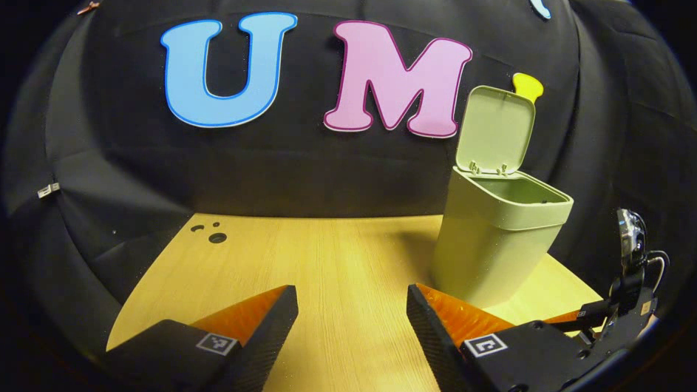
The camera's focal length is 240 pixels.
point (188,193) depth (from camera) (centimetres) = 58
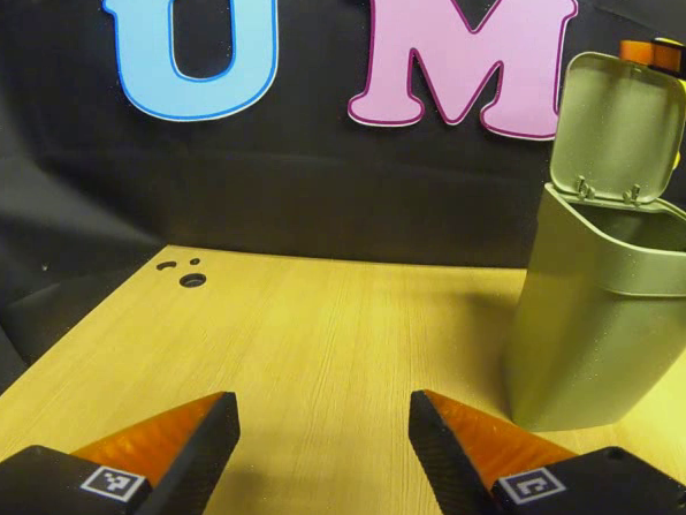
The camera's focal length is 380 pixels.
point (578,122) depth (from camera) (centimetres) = 34
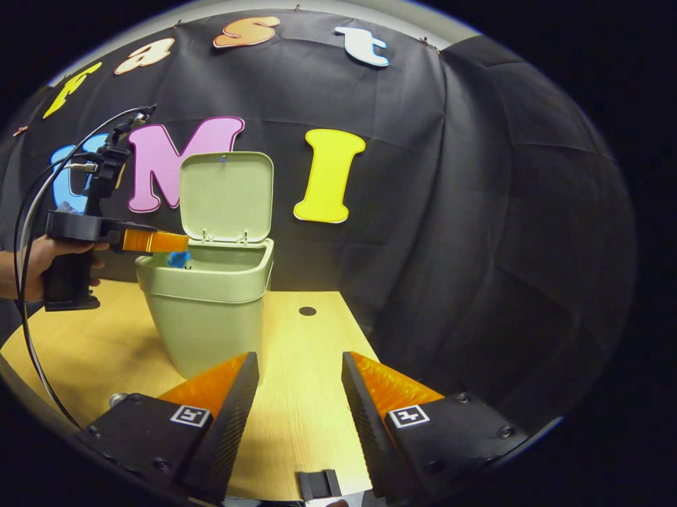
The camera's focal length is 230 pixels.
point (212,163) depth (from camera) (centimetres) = 36
